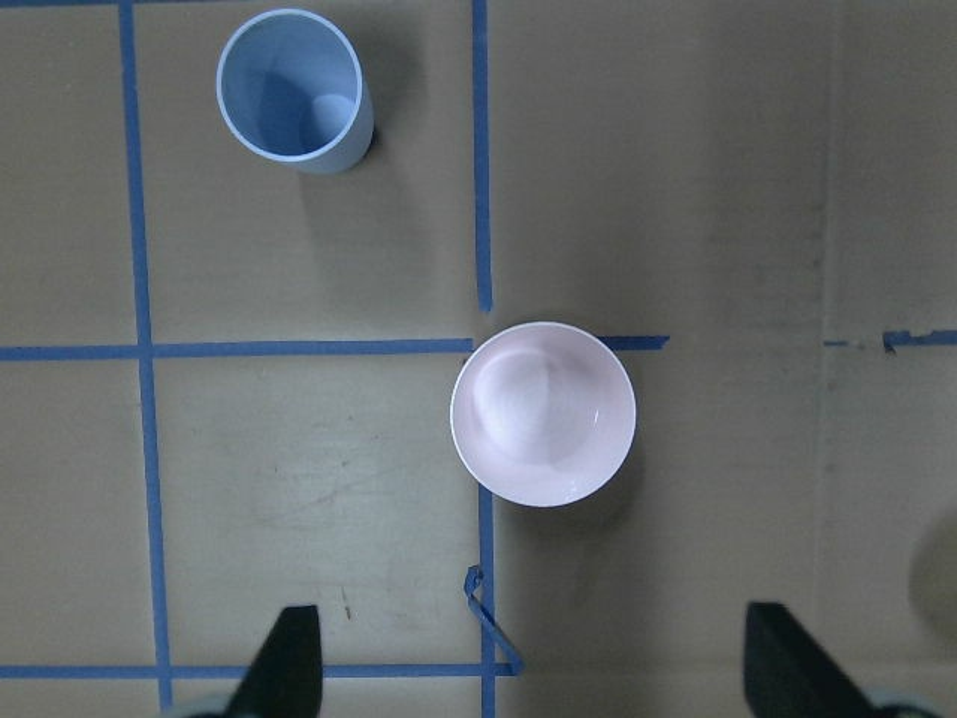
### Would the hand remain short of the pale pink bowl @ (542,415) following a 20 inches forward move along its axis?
no

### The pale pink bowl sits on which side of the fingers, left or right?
Right, no doubt.

